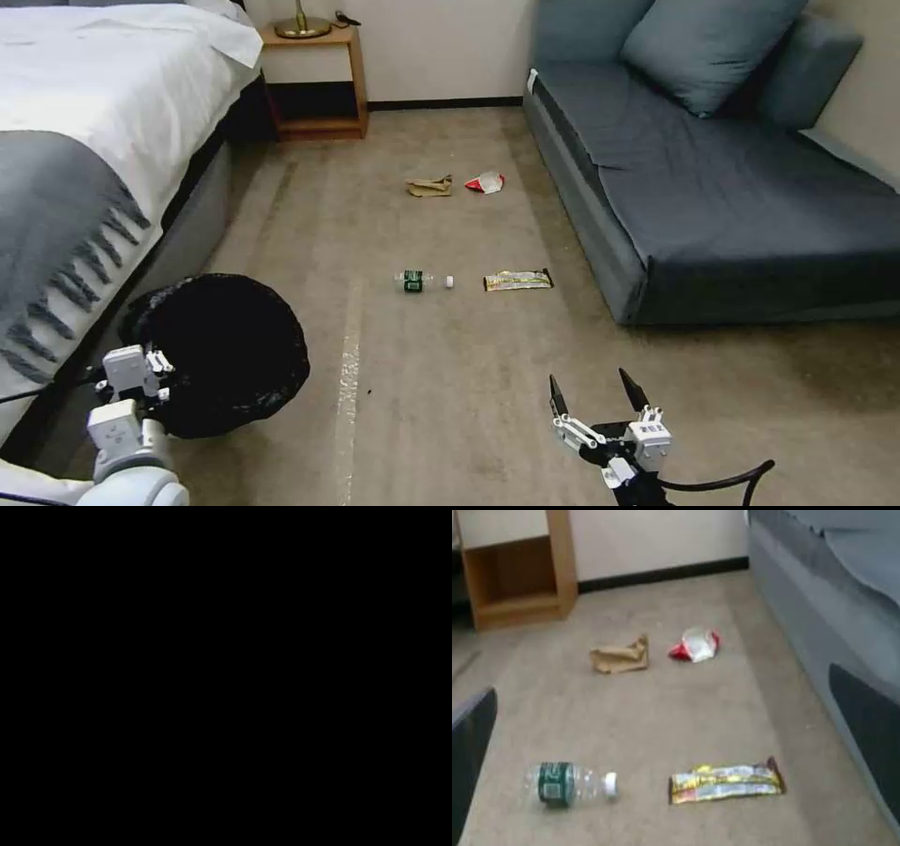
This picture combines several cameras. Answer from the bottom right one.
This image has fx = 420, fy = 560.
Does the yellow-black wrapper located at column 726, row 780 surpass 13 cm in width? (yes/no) No.
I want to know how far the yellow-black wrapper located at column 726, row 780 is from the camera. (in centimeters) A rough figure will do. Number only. 78
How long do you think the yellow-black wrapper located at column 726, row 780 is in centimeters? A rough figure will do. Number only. 21
